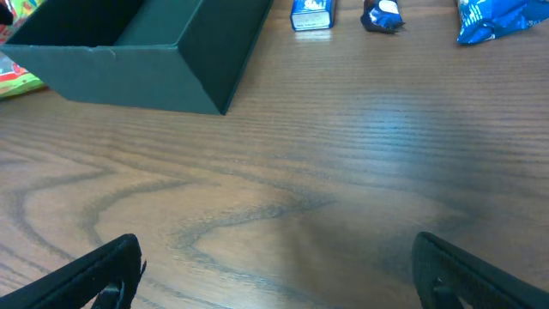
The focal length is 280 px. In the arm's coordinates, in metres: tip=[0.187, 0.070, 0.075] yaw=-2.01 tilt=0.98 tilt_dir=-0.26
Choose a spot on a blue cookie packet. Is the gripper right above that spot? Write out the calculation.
Blue cookie packet: pixel (494, 18)
Spot straight below the gripper: (308, 282)
Offset right in the picture ≈ 0.147 m
Offset up in the picture ≈ 0.166 m
Picture right, in the arm's axes = (cos(yaw), sin(yaw)) = (cos(-2.01), sin(-2.01)) = (-0.425, -0.905)
Picture up, in the arm's axes = (-sin(yaw), cos(yaw)) = (0.905, -0.425)
Move = offset right × picture right + offset up × picture up = 0.147 × (-0.425, -0.905) + 0.166 × (0.905, -0.425) = (0.088, -0.204) m
Goal = tip + move = (0.187, 0.070) + (0.088, -0.204) = (0.275, -0.134) m
Length of the move = √(0.088² + (-0.204)²) = 0.222 m
Lined up (within 0.02 m)? 0.222 ≥ 0.02, so no
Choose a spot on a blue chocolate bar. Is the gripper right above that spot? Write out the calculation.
Blue chocolate bar: pixel (311, 16)
Spot straight below the gripper: (308, 282)
Offset right in the picture ≈ 0.019 m
Offset up in the picture ≈ 0.228 m
Picture right, in the arm's axes = (cos(yaw), sin(yaw)) = (cos(-2.01), sin(-2.01)) = (-0.425, -0.905)
Picture up, in the arm's axes = (-sin(yaw), cos(yaw)) = (0.905, -0.425)
Move = offset right × picture right + offset up × picture up = 0.019 × (-0.425, -0.905) + 0.228 × (0.905, -0.425) = (0.198, -0.114) m
Goal = tip + move = (0.187, 0.070) + (0.198, -0.114) = (0.385, -0.044) m
Length of the move = √(0.198² + (-0.114)²) = 0.228 m
Lined up (within 0.02 m)? 0.228 ≥ 0.02, so no
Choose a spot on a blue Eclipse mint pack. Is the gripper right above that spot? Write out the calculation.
Blue Eclipse mint pack: pixel (380, 20)
Spot straight below the gripper: (308, 282)
Offset right in the picture ≈ 0.076 m
Offset up in the picture ≈ 0.200 m
Picture right, in the arm's axes = (cos(yaw), sin(yaw)) = (cos(-2.01), sin(-2.01)) = (-0.425, -0.905)
Picture up, in the arm's axes = (-sin(yaw), cos(yaw)) = (0.905, -0.425)
Move = offset right × picture right + offset up × picture up = 0.076 × (-0.425, -0.905) + 0.200 × (0.905, -0.425) = (0.149, -0.154) m
Goal = tip + move = (0.187, 0.070) + (0.149, -0.154) = (0.336, -0.084) m
Length of the move = √(0.149² + (-0.154)²) = 0.214 m
Lined up (within 0.02 m)? 0.214 ≥ 0.02, so no
